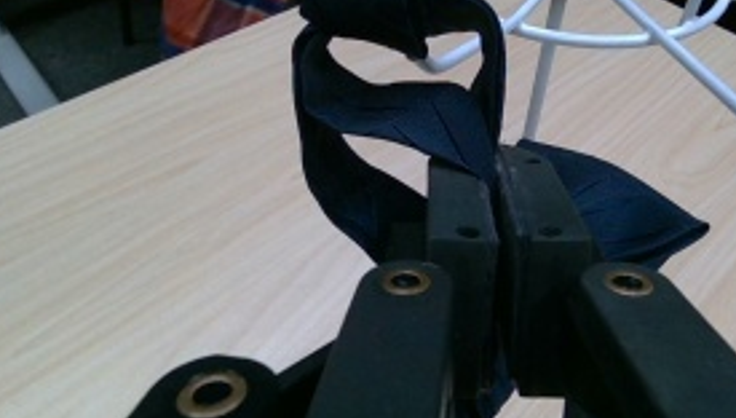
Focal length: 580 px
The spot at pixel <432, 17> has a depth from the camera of 12 cm.
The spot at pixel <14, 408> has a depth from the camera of 31 cm.
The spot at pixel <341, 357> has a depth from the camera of 6 cm.
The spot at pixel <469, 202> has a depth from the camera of 10 cm.
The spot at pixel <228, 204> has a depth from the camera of 39 cm.
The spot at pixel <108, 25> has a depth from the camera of 165 cm.
